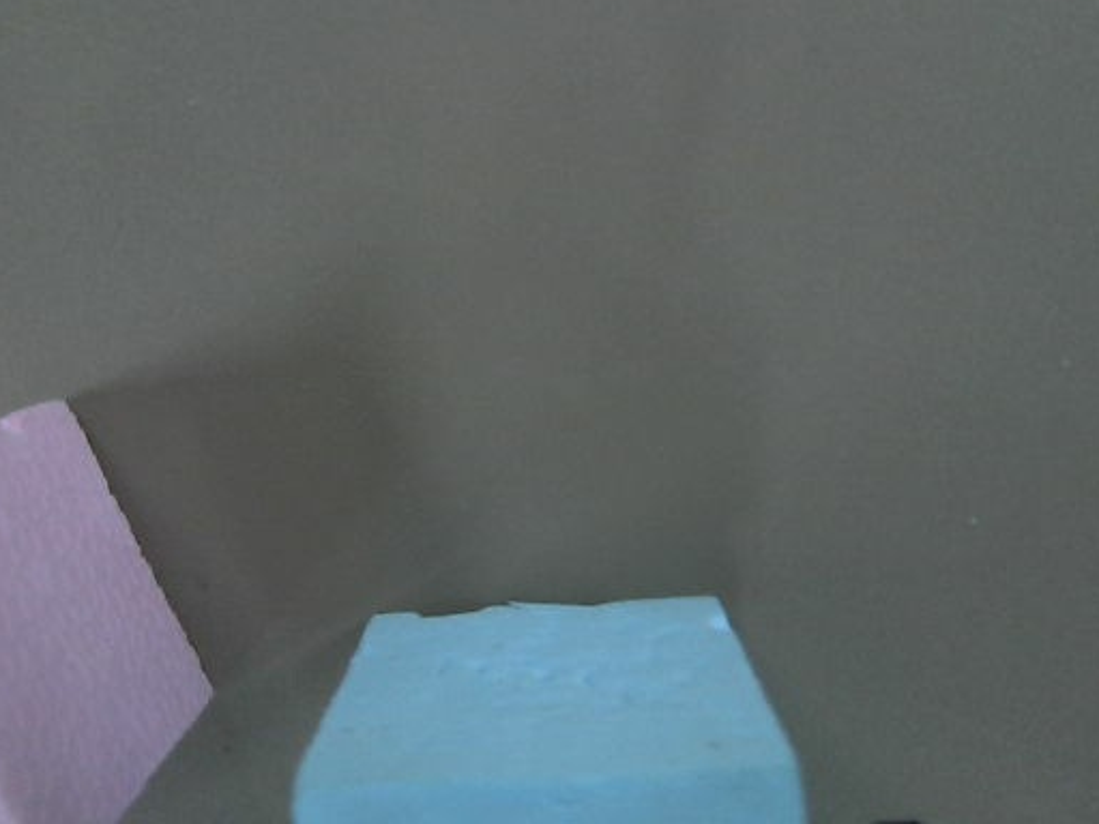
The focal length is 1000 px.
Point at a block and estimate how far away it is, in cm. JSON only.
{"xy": [623, 711], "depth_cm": 13.5}
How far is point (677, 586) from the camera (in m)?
0.178
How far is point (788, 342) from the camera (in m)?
0.176
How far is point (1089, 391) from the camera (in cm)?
17.6
